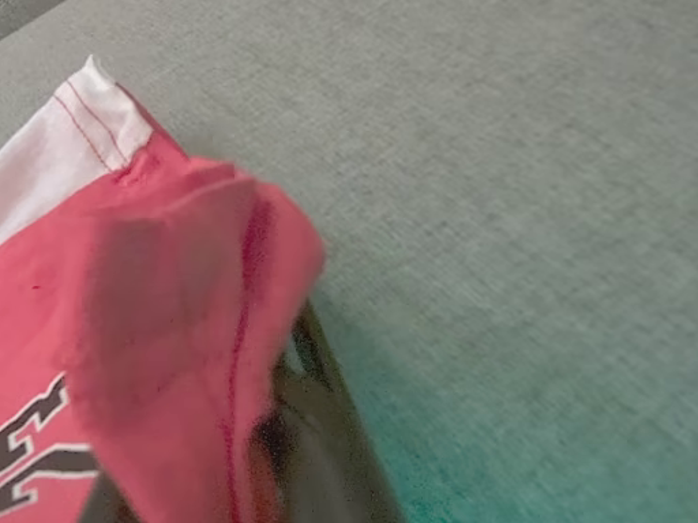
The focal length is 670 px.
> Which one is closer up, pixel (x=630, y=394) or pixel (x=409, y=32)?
Pixel (x=630, y=394).
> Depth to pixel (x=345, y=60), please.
Around 0.20 m.
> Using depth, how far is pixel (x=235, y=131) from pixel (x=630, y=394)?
Around 0.12 m.
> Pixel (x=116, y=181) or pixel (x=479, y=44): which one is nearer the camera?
Pixel (x=116, y=181).
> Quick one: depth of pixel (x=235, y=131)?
Around 0.19 m.
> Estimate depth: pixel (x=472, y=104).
Around 0.18 m.
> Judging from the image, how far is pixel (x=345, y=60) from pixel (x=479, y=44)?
Around 0.04 m.
